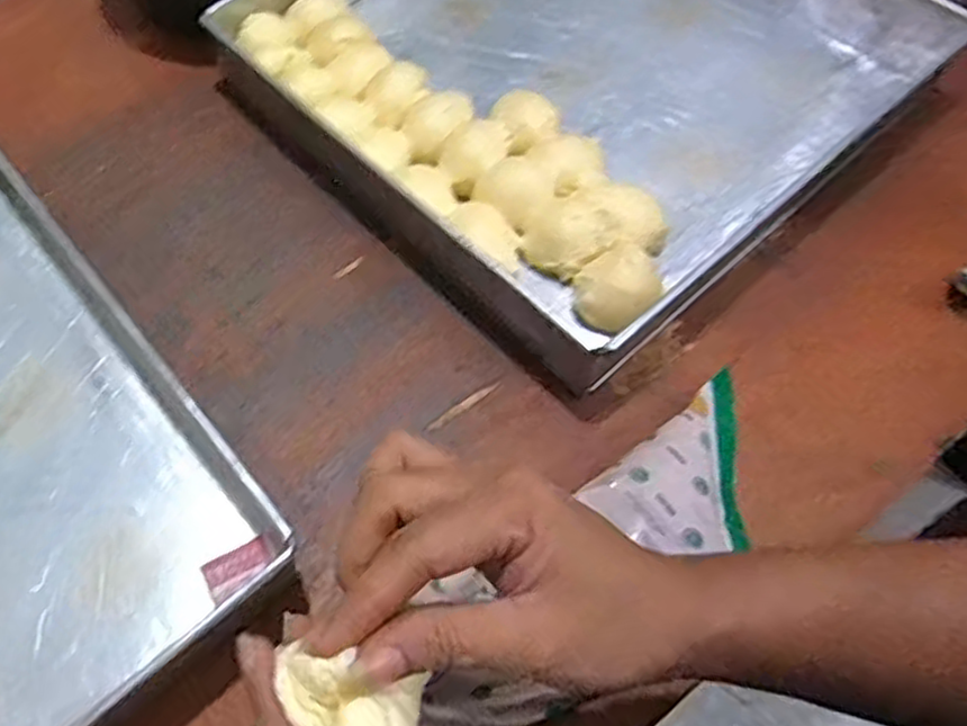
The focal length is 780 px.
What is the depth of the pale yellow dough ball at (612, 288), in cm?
49.6
